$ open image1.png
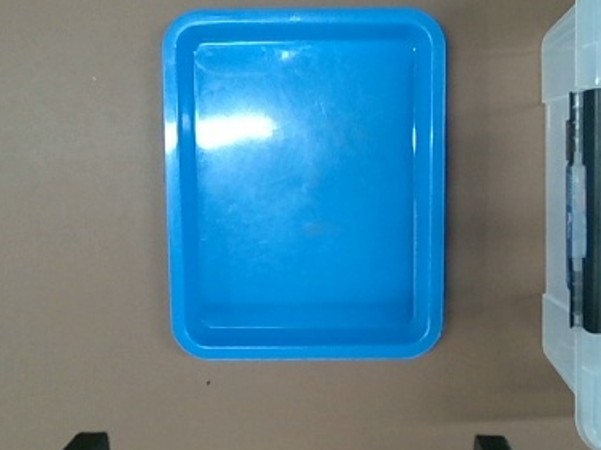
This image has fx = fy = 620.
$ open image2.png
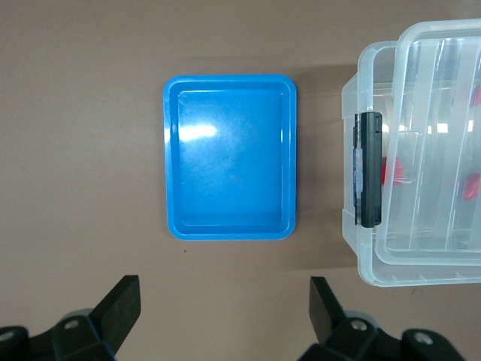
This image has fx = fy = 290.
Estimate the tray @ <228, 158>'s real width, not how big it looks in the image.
It measures about 26.6 cm.
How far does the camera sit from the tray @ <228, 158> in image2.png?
Roughly 61.4 cm from the viewpoint.
